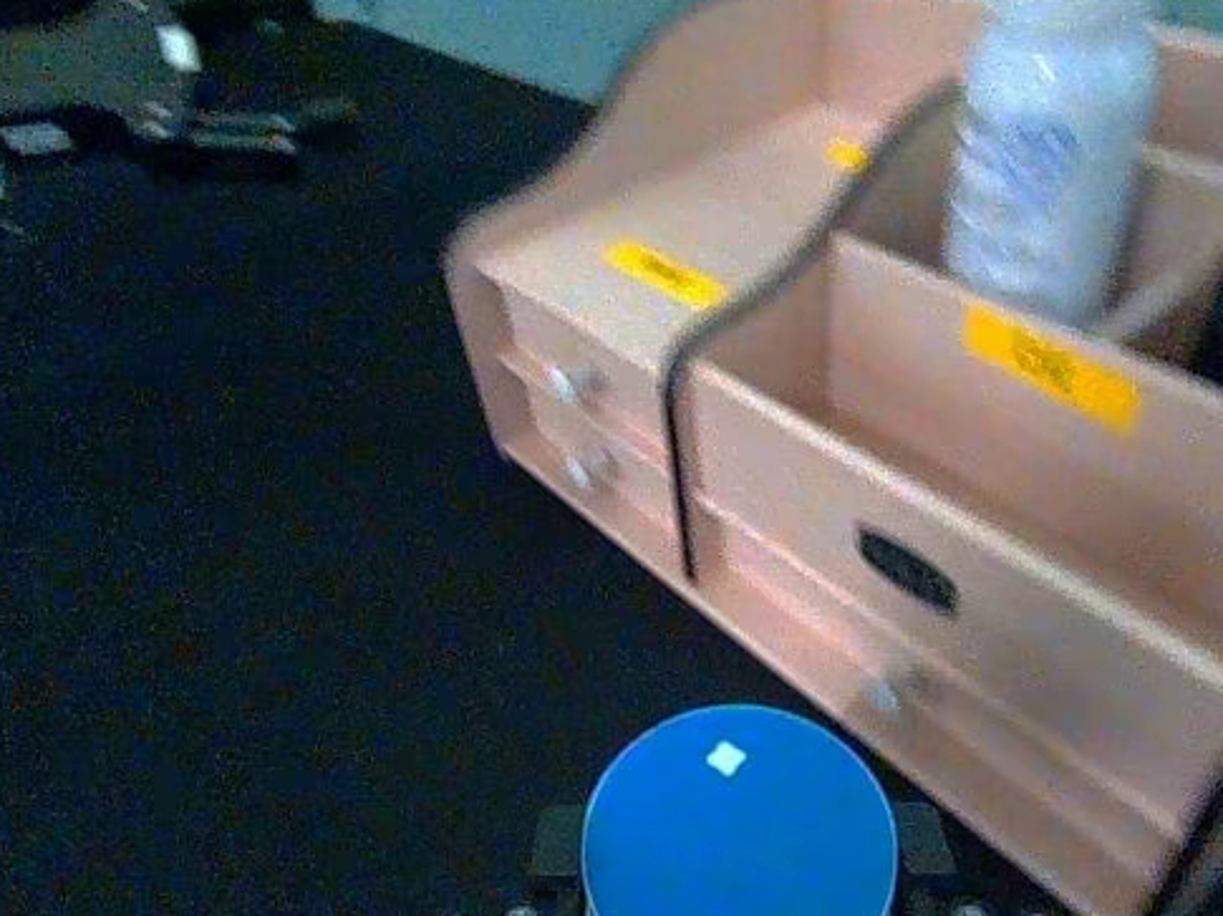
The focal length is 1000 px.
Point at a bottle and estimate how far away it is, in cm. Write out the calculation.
Location: (1060, 104)
Opposite edges: (966, 96), (1148, 128)
Apparent size = √((1148 - 966)² + (128 - 96)²) = 185 px
Actual size ≈ 4.3 cm
Depth = focal length × actual size / apparent size = 1000 × 4.3 / 185 = 23.2 cm
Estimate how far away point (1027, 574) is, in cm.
20.8
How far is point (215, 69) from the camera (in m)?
0.76
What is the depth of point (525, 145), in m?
0.61
